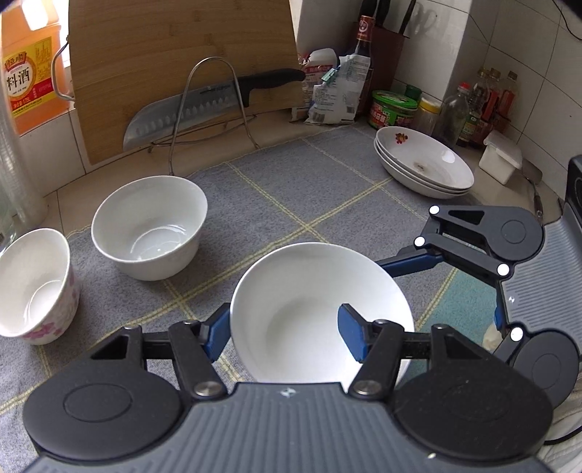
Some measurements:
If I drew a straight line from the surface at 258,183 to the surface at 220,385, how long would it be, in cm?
approx. 29.8 centimetres

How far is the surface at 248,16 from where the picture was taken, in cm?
approx. 29.6 centimetres

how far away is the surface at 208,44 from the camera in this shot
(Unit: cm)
approx. 28.1 centimetres

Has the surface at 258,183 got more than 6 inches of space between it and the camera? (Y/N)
Y

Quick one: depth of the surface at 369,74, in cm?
approx. 46.3 centimetres

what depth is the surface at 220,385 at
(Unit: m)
approx. 0.060 metres

